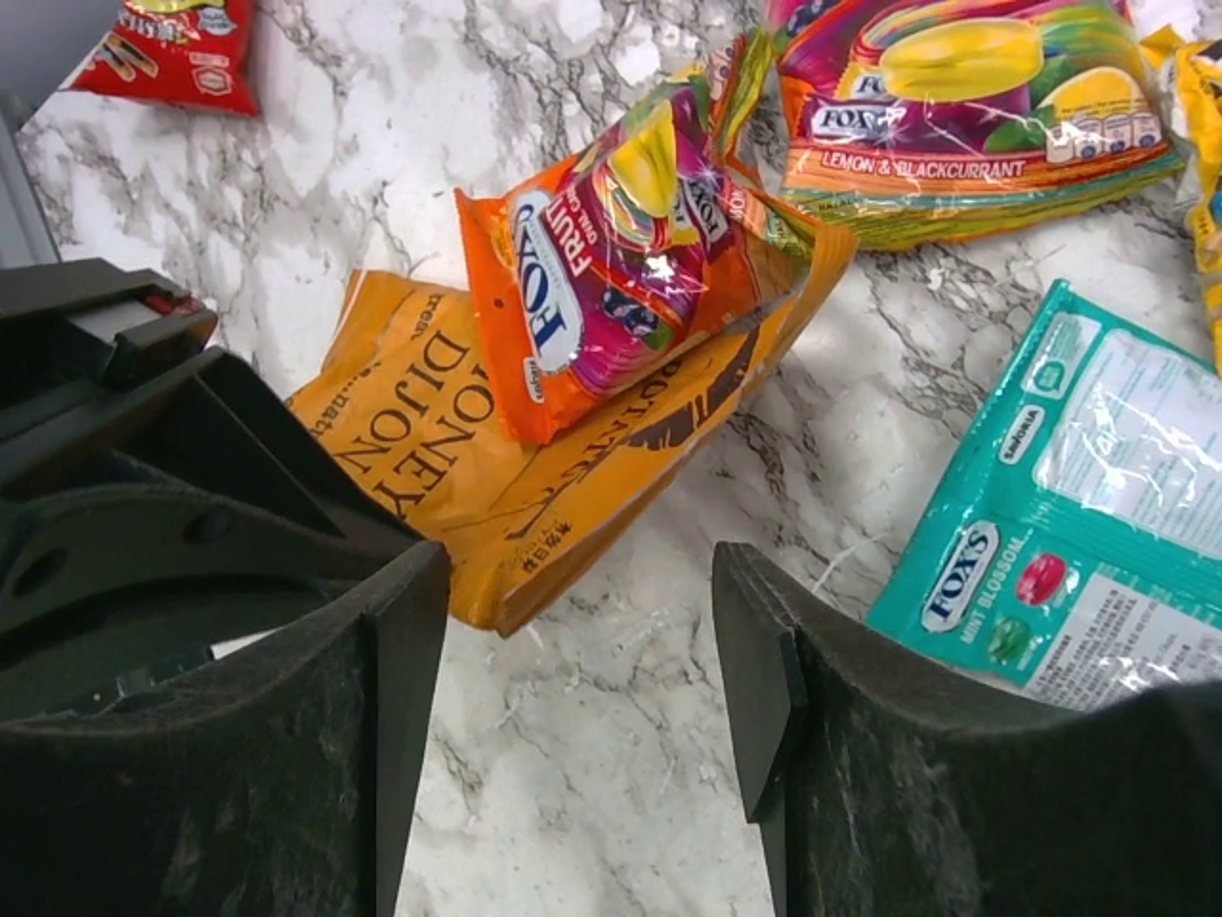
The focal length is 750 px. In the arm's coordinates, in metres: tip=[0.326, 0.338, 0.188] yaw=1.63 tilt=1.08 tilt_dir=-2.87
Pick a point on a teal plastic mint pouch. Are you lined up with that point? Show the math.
Teal plastic mint pouch: at (1058, 574)
Spot straight below the gripper: (741, 567)
Gap right in the picture ≈ 0.110 m
Gap up in the picture ≈ -0.005 m
Picture right, in the arm's axes = (cos(yaw), sin(yaw)) = (cos(1.63), sin(1.63)) = (-0.059, 0.998)
Picture up, in the arm's axes = (-sin(yaw), cos(yaw)) = (-0.998, -0.059)
Move = gap right × picture right + gap up × picture up = 0.110 × (-0.059, 0.998) + (-0.005) × (-0.998, -0.059) = (-0.001, 0.110) m
Target = tip + move = (0.326, 0.338) + (-0.001, 0.110) = (0.325, 0.448) m
Length of the move = √((-0.001)² + 0.110²) = 0.110 m
Lined up (within 0.02 m)? 0.110 ≥ 0.02, so no
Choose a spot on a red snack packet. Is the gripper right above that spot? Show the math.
Red snack packet: at (176, 52)
Spot straight below the gripper: (741, 567)
Gap right in the picture ≈ -0.290 m
Gap up in the picture ≈ 0.281 m
Picture right, in the arm's axes = (cos(yaw), sin(yaw)) = (cos(1.63), sin(1.63)) = (-0.059, 0.998)
Picture up, in the arm's axes = (-sin(yaw), cos(yaw)) = (-0.998, -0.059)
Move = gap right × picture right + gap up × picture up = -0.290 × (-0.059, 0.998) + 0.281 × (-0.998, -0.059) = (-0.263, -0.306) m
Target = tip + move = (0.326, 0.338) + (-0.263, -0.306) = (0.063, 0.032) m
Length of the move = √((-0.263)² + (-0.306)²) = 0.403 m
Lined up (within 0.02 m)? 0.403 ≥ 0.02, so no
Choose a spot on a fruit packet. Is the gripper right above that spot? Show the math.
Fruit packet: at (948, 119)
Spot straight below the gripper: (741, 567)
Gap right in the picture ≈ 0.087 m
Gap up in the picture ≈ 0.155 m
Picture right, in the arm's axes = (cos(yaw), sin(yaw)) = (cos(1.63), sin(1.63)) = (-0.059, 0.998)
Picture up, in the arm's axes = (-sin(yaw), cos(yaw)) = (-0.998, -0.059)
Move = gap right × picture right + gap up × picture up = 0.087 × (-0.059, 0.998) + 0.155 × (-0.998, -0.059) = (-0.160, 0.078) m
Target = tip + move = (0.326, 0.338) + (-0.160, 0.078) = (0.166, 0.416) m
Length of the move = √((-0.160)² + 0.078²) = 0.178 m
Lined up (within 0.02 m)? 0.178 ≥ 0.02, so no
